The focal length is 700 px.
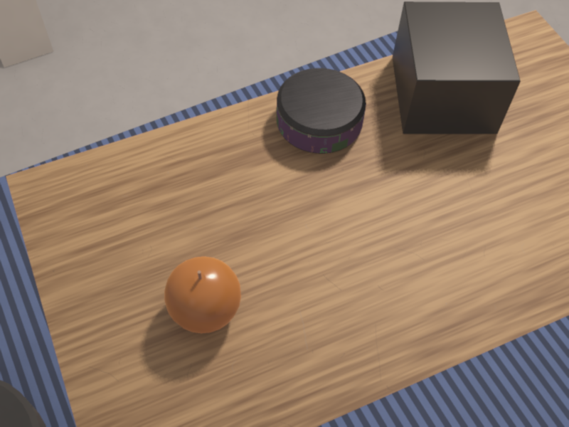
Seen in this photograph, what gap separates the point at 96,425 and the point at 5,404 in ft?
0.223

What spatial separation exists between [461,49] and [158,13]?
1485 millimetres

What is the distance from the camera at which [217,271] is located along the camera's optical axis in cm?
54.2

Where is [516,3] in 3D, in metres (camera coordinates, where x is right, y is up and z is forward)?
(0.670, 0.608, 2.033)

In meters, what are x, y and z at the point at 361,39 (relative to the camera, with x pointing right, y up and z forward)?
(0.213, 0.479, 1.938)

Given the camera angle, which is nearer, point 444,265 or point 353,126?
point 444,265

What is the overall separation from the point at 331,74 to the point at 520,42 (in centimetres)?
23.0

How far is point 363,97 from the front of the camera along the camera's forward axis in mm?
668

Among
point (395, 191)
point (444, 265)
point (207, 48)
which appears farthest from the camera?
point (207, 48)

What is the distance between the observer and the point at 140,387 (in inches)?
21.45

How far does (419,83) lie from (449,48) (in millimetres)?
51

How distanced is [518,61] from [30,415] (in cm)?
58.0

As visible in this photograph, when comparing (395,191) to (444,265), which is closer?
(444,265)

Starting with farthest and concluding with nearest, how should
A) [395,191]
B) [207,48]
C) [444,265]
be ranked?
[207,48]
[395,191]
[444,265]

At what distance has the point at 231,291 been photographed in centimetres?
54.1

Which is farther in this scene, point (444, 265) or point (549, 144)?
point (549, 144)

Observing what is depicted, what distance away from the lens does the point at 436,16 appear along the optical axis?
668mm

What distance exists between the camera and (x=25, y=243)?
0.611 m

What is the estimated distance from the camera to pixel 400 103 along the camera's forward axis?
0.696 m

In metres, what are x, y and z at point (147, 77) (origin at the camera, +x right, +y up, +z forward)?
(-0.359, 0.355, 1.842)

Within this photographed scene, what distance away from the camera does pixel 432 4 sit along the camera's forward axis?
677 millimetres

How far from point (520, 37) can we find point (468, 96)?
6.81 inches

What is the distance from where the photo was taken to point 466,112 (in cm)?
66.0
